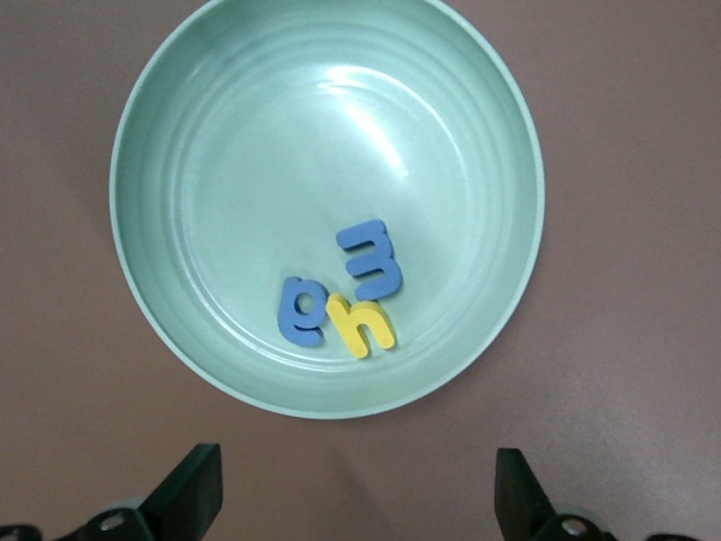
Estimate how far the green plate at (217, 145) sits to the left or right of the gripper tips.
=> 3.0 inches to the left.
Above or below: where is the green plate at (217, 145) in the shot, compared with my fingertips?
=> Above.
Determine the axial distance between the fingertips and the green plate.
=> 3.1 inches.
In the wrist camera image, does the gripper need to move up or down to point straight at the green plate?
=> Up.
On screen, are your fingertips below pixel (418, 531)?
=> No.
